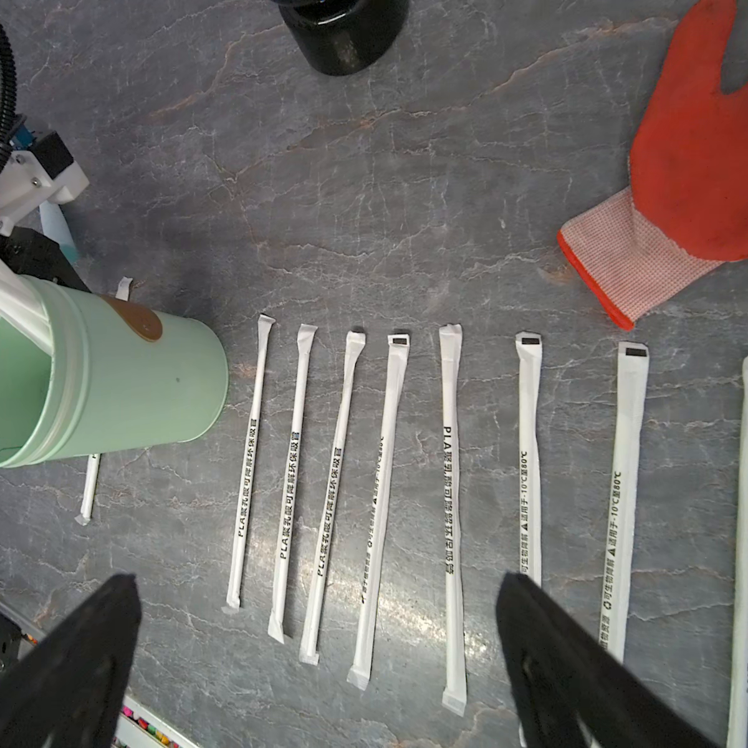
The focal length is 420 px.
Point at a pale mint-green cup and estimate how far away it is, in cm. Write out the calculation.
Location: (121, 391)
Opposite edges: (72, 289), (97, 453)
Size in pixels = sqrt((97 - 72)**2 + (453 - 289)**2) = 166 px
Physical size ~ 9.7 cm
Depth = focal length * physical size / size in pixels = 420 * 9.7 / 166 = 24.5 cm
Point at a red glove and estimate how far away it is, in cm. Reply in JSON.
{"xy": [744, 162], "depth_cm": 22.3}
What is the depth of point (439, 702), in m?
0.277
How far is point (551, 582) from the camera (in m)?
0.256
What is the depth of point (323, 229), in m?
0.337
